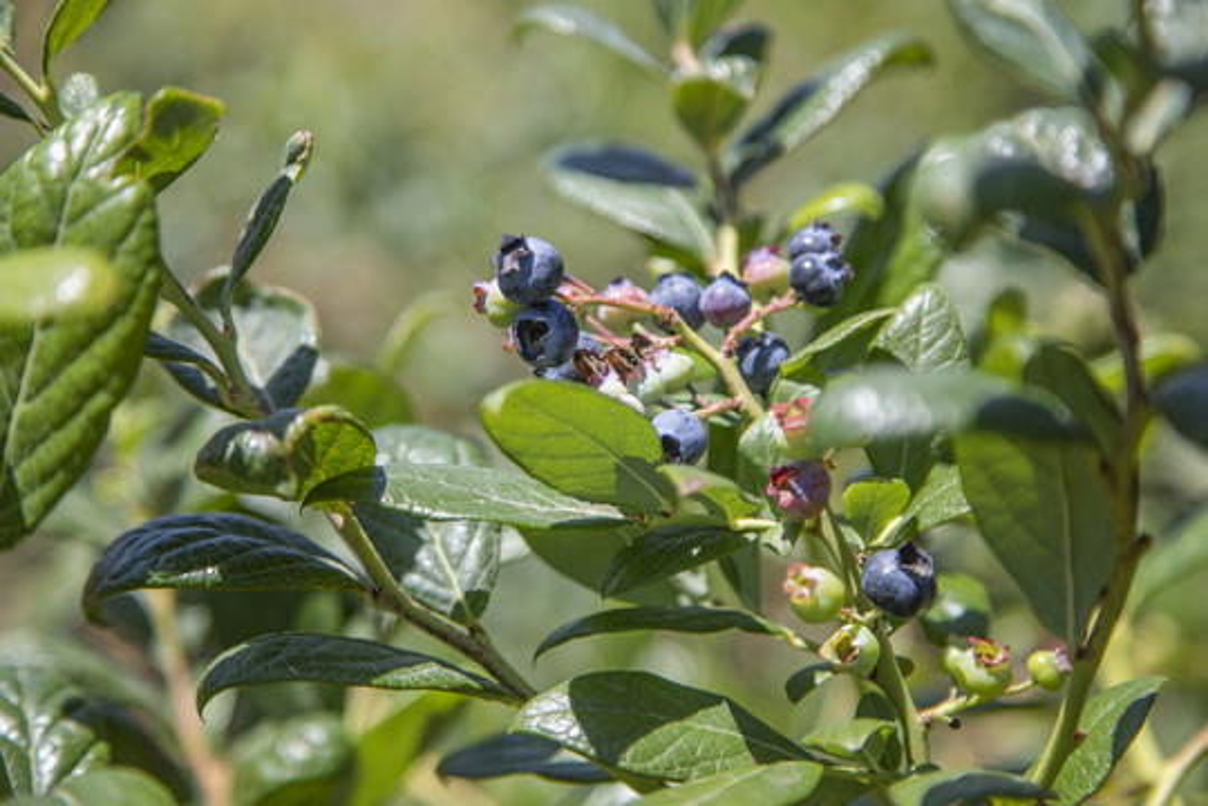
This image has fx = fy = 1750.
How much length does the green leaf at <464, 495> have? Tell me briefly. 53 mm or so.
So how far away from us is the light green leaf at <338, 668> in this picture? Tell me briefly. Roughly 315 mm.
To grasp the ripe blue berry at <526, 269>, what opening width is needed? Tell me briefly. Around 13 mm, I'd say.
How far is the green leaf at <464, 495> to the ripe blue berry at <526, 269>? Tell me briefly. 46 mm
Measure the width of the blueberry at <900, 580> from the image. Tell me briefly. 12 mm or so.
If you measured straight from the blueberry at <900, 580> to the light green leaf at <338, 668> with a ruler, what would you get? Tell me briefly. 101 mm
